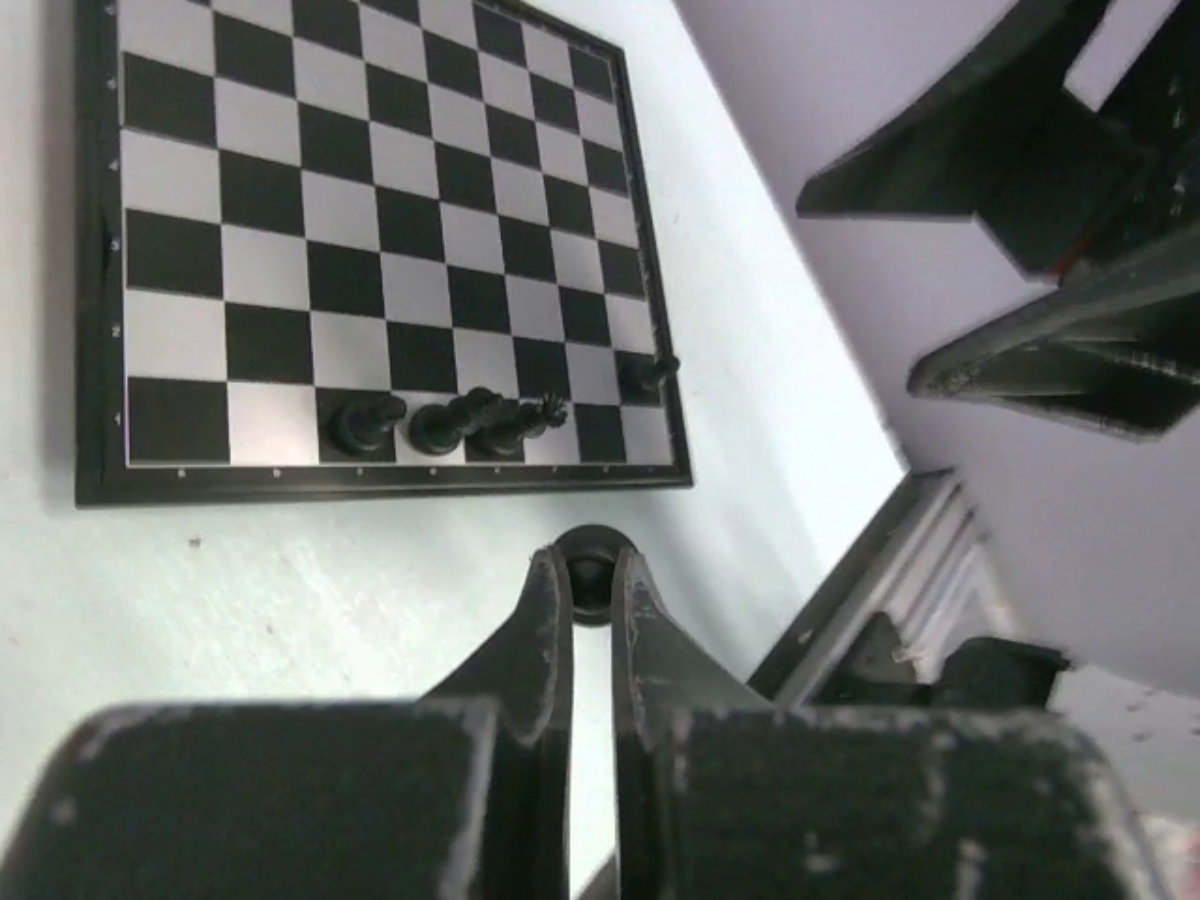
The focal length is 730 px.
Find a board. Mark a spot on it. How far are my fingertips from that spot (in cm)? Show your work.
Where the fingertips would meet: pixel (597, 542), depth ~ 14.9 cm
Board: pixel (347, 201), depth ~ 35.3 cm
Ahead = object depth - fingertip depth = 35.3 - 14.9 = 20.4 cm
Right of the fingertips ~ -12.3 cm
Down from the fingertips ~ -14.1 cm
Straight-line distance = sqrt(ahead**2 + right**2 + down**2) = sqrt(20.4**2 + (-12.3)**2 + (-14.1)**2) = 27.7 cm
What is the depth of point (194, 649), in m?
0.29
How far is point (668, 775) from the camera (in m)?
0.03
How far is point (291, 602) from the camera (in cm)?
31.7
